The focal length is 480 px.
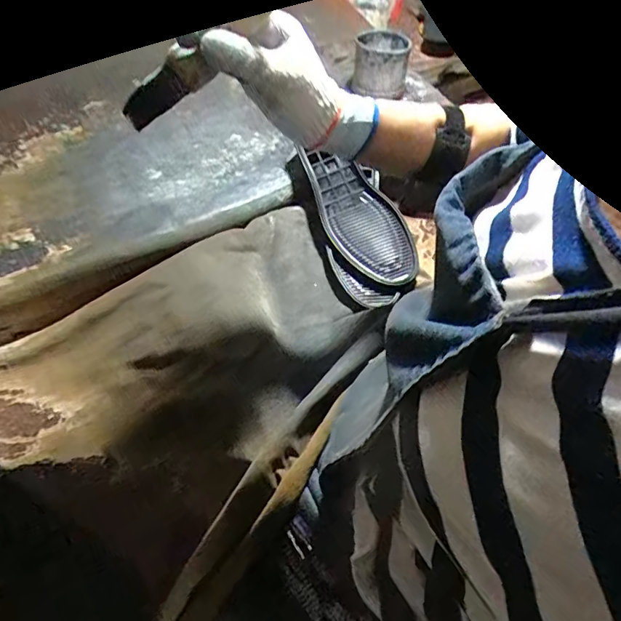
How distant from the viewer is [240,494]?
17.49 inches

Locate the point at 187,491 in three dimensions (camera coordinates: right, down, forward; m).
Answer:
(-0.146, 0.216, 0.575)

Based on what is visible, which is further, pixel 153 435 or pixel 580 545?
pixel 153 435

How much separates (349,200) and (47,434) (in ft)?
1.606

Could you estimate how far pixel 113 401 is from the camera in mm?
594

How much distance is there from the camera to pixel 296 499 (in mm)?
431

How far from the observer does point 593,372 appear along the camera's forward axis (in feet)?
0.557

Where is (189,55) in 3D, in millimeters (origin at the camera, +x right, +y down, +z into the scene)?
(-97, -204, 387)

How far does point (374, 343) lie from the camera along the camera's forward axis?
509mm

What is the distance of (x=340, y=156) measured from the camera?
0.677m

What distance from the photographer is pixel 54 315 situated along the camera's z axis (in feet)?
2.090

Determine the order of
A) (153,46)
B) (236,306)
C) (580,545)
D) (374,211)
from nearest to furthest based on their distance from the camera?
1. (580,545)
2. (236,306)
3. (374,211)
4. (153,46)

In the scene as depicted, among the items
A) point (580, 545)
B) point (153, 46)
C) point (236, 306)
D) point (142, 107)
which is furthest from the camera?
point (153, 46)

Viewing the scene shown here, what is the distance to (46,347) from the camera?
611 millimetres

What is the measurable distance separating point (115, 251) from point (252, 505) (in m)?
0.372

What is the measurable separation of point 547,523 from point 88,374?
55.7 cm

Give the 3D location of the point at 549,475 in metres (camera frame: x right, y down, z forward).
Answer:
(0.086, 0.060, 0.175)

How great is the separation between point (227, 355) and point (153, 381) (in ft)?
0.317

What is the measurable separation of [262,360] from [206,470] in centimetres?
14.1

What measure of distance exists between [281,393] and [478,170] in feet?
0.950

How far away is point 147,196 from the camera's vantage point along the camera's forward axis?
691 mm

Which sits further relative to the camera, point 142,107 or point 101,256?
point 101,256

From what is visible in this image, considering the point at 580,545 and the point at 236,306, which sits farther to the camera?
the point at 236,306
